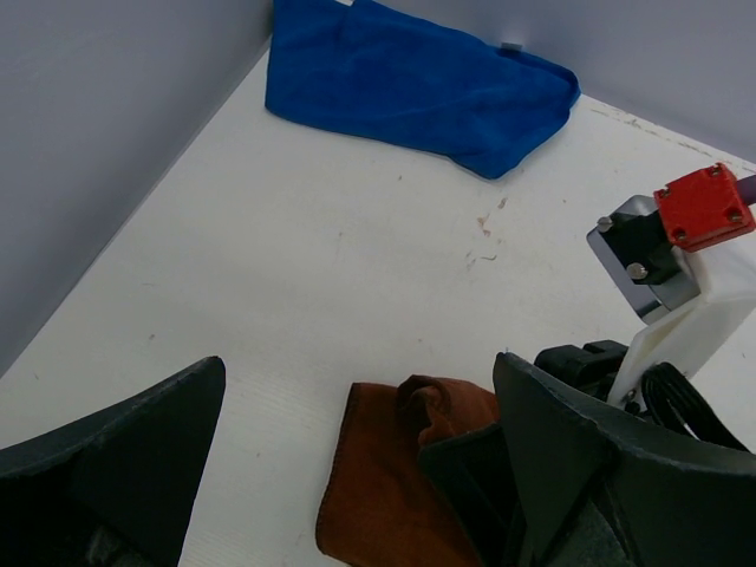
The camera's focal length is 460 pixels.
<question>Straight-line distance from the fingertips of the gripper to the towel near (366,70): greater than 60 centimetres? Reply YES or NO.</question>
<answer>NO</answer>
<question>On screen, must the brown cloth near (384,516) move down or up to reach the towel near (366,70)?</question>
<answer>up</answer>
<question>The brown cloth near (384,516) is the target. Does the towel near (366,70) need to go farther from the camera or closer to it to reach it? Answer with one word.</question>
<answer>closer</answer>
